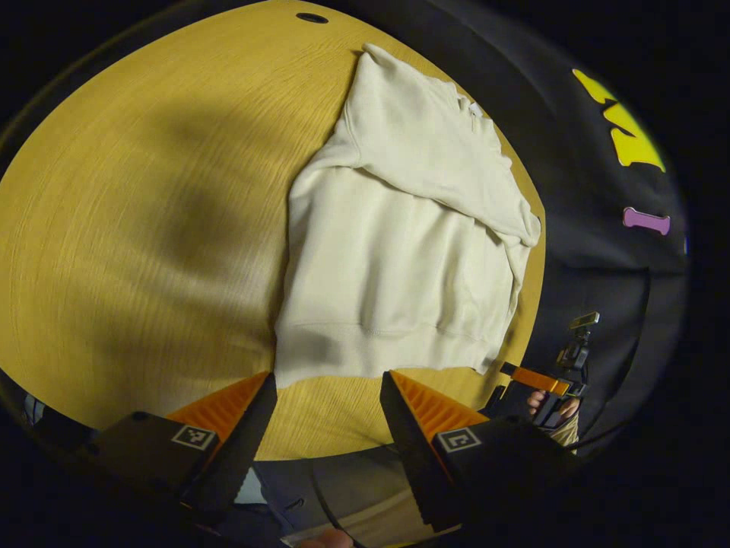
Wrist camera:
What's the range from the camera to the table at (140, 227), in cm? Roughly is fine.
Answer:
9 centimetres
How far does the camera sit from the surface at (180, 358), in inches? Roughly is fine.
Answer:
4 inches
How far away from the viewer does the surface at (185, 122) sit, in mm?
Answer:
95 millimetres
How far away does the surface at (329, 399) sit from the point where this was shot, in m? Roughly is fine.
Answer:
0.19 metres
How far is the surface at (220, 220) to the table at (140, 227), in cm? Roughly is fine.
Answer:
5 centimetres
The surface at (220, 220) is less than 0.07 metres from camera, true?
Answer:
No
